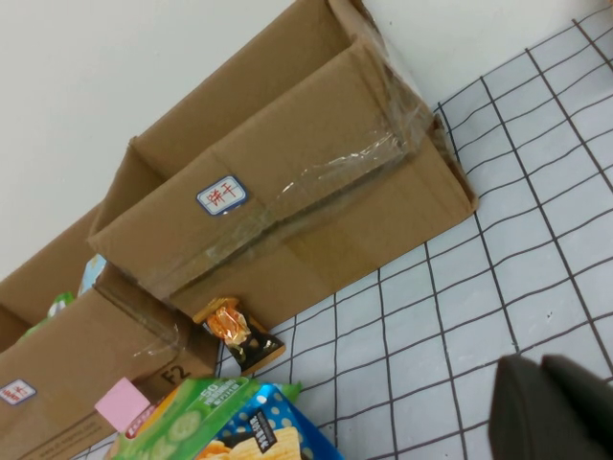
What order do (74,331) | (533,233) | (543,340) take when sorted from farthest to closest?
1. (74,331)
2. (533,233)
3. (543,340)

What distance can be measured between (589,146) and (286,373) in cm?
31.2

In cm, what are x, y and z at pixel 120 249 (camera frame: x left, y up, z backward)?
(15.3, -0.5, -48.5)

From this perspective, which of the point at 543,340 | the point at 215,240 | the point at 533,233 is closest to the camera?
the point at 543,340

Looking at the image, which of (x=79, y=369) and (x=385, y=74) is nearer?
(x=385, y=74)

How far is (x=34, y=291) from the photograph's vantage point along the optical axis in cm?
75.5

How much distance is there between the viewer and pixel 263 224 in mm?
469

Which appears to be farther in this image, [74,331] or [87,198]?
[87,198]

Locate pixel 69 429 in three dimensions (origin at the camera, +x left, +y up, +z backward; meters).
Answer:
(0.243, -0.193, -0.606)

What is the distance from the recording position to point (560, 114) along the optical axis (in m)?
0.51

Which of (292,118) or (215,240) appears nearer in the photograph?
(292,118)

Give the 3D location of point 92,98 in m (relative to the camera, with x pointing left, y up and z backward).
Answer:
(0.227, 0.156, -0.629)

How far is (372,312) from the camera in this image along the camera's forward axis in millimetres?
495

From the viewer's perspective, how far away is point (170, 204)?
45.6cm

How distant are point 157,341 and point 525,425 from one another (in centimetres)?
48.7

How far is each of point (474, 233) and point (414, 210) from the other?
5.3cm

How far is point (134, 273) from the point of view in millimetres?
503

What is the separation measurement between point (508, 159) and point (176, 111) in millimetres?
326

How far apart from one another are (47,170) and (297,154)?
39.4 centimetres

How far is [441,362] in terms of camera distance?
1.366 feet

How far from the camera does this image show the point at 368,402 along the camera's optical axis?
0.43 meters

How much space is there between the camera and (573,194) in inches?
17.47

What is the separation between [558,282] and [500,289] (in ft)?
0.14
